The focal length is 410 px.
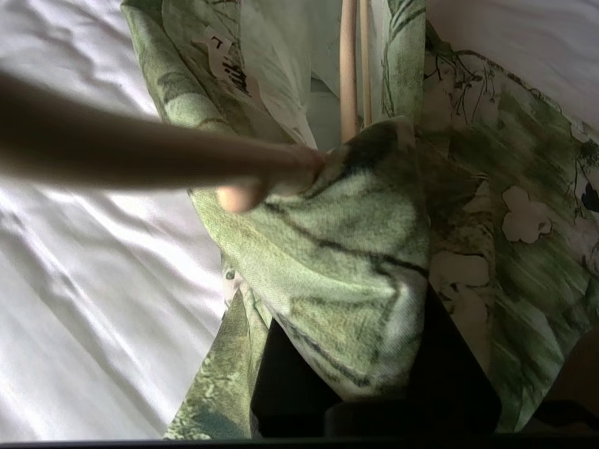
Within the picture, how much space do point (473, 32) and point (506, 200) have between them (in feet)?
0.555

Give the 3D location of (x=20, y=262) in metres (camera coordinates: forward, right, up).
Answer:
(0.271, -0.190, -0.026)

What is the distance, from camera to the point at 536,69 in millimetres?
352

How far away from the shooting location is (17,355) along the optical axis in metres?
0.247

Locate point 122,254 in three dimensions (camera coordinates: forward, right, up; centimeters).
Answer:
(27.7, -12.3, -2.1)

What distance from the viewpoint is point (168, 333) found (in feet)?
0.851

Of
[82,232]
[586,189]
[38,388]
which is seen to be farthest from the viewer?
[586,189]

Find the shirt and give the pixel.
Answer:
[342,280]

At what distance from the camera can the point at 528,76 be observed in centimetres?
34.8

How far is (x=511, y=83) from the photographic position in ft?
1.110

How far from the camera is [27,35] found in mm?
340

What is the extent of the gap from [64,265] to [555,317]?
351mm

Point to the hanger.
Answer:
(352, 75)

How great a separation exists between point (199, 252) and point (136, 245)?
44 mm

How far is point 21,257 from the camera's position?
0.894 feet

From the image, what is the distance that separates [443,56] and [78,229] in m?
0.317

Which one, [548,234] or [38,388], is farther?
[548,234]

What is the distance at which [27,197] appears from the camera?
29.1cm

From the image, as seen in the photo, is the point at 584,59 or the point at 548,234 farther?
the point at 584,59
